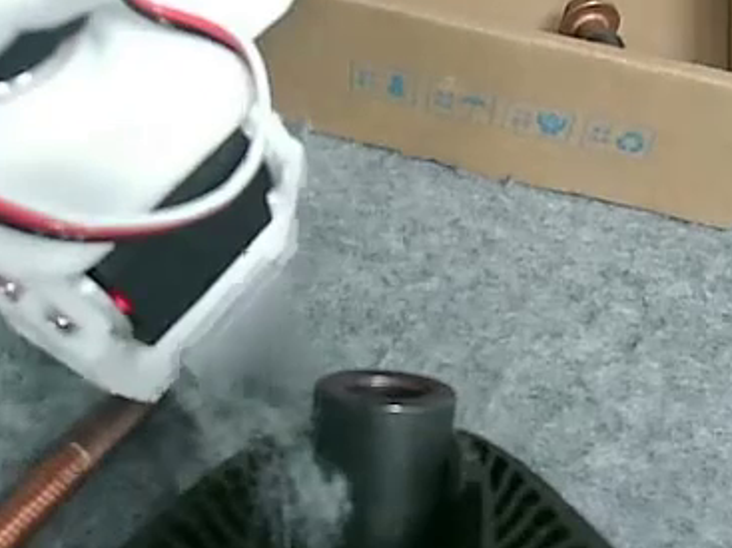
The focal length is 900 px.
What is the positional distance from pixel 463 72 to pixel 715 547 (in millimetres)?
133

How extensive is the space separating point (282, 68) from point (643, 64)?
0.324 ft

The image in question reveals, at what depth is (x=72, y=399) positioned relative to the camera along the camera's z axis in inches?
8.29

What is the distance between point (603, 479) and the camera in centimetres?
20.7

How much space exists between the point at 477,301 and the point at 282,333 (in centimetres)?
5.2

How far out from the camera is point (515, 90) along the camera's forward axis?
0.238 m

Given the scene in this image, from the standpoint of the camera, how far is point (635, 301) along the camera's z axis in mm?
241

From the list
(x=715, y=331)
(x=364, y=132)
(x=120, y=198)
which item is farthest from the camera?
(x=364, y=132)

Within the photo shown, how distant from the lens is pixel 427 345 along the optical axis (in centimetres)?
22.6

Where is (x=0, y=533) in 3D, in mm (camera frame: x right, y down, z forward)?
(-72, 52, 184)

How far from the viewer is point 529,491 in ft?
0.371

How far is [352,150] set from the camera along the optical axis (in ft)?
0.879

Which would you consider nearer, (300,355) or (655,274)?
(300,355)

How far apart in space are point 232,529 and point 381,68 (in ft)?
0.538

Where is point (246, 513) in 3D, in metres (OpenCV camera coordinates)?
(-0.014, 0.029, 0.110)

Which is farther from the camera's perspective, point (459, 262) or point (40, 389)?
point (459, 262)

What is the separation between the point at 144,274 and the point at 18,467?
8.1 cm

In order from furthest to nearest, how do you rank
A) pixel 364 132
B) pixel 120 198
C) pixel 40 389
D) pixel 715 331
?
pixel 364 132 > pixel 715 331 > pixel 40 389 > pixel 120 198

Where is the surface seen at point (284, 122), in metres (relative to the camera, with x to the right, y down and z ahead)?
(-0.024, -0.045, 0.271)

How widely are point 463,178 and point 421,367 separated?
2.70 inches

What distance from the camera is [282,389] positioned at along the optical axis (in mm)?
215

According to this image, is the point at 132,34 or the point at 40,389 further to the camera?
the point at 40,389

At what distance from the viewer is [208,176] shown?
0.142m
